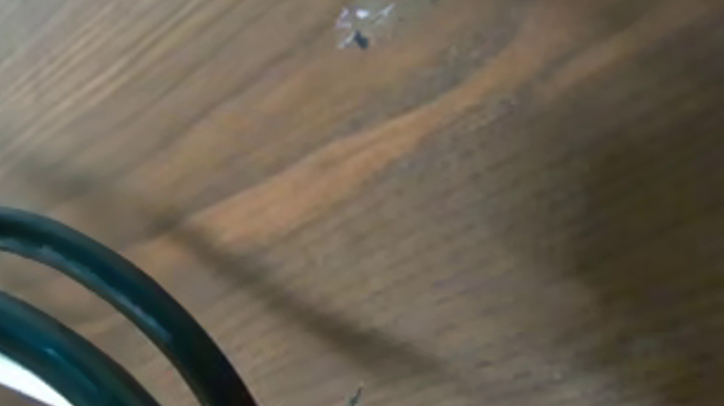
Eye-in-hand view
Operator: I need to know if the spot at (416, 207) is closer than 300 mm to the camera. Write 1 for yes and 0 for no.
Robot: 1
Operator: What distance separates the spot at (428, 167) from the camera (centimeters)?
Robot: That's 18.6 cm.
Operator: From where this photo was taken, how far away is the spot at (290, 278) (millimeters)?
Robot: Looks like 202 mm.
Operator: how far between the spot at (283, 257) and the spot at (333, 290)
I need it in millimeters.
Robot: About 19 mm apart.
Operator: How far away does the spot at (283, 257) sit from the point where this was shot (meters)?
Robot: Close to 0.204 m.
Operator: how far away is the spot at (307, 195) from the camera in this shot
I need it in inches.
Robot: 8.0 in from the camera.
